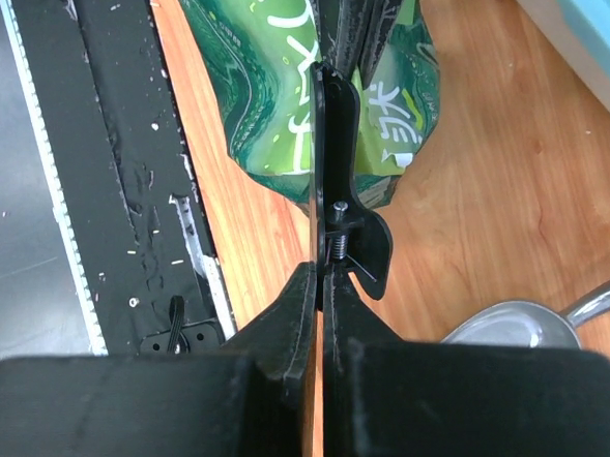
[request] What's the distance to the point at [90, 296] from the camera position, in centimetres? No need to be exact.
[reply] Depth: 39 cm.
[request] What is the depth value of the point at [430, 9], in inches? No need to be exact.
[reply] Around 13 in.
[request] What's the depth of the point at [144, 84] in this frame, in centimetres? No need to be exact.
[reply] Depth: 37 cm.
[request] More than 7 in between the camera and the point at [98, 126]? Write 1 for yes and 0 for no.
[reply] 1
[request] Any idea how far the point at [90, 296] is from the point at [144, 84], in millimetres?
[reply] Close to 186 mm.
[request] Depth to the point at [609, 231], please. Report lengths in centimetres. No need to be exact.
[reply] I'd say 31 cm.
